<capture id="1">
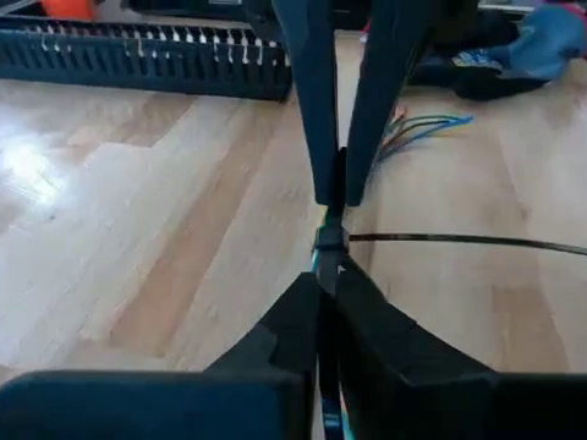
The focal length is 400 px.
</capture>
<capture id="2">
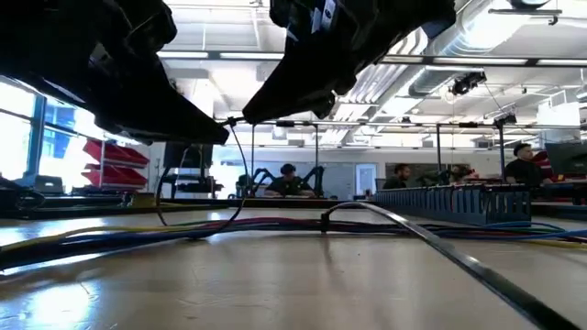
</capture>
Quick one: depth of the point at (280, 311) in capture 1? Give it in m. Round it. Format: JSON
{"result_m": 0.08}
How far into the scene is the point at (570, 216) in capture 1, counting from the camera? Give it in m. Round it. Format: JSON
{"result_m": 0.26}
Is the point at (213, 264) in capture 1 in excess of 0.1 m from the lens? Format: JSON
{"result": true}
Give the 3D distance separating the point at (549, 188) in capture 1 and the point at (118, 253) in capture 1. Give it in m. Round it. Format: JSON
{"result_m": 0.29}
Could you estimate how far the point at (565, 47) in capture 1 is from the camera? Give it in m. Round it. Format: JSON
{"result_m": 0.39}
